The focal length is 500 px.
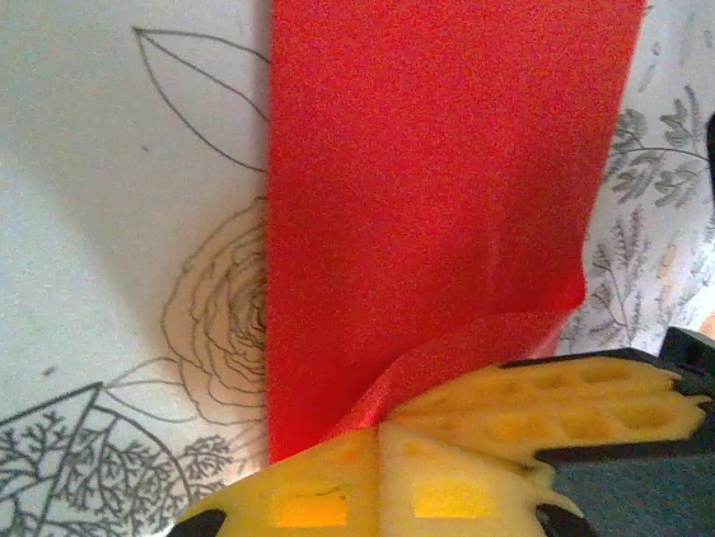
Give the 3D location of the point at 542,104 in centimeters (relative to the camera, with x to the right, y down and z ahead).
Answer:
(3.2, -2.8, 8.5)

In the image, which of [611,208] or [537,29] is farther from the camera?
[611,208]

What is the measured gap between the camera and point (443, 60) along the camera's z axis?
0.08 metres

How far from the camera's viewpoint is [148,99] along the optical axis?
6.0 cm

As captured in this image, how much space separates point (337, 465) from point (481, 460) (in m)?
0.02

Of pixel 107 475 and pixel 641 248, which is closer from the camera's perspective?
pixel 107 475

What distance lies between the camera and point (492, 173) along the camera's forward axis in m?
0.09

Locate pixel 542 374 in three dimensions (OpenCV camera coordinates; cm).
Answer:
(4.4, 2.5, 11.6)

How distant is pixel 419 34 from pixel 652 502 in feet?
0.27

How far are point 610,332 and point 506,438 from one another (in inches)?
4.03

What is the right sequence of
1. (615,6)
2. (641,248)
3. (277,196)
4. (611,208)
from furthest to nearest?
(641,248) > (611,208) > (615,6) > (277,196)

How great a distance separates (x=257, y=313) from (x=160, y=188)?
1.00 inches

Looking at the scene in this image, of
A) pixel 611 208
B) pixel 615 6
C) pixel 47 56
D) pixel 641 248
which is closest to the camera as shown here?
pixel 47 56

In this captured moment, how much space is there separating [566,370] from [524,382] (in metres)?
0.01

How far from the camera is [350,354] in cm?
9.4

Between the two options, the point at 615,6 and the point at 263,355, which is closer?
the point at 263,355

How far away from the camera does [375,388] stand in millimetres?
98

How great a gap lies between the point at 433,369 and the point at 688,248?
147 millimetres

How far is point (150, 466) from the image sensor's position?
0.08 meters

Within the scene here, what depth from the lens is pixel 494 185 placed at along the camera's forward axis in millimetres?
87

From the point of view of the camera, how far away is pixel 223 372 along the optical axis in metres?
0.08

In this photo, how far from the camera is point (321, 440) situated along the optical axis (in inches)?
3.87

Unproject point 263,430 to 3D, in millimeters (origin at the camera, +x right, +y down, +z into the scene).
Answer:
(-17, 29, 90)
